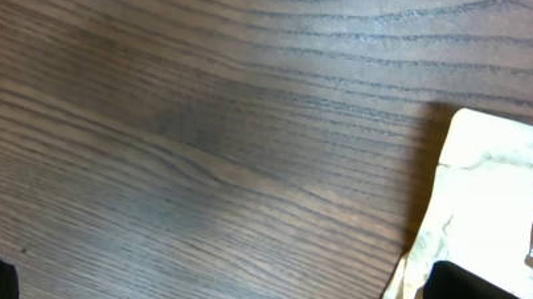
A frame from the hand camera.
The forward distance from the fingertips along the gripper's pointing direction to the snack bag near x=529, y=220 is 98 millimetres.
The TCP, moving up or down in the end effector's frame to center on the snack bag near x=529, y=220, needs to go 61 millimetres down.
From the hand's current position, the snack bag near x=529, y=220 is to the right.
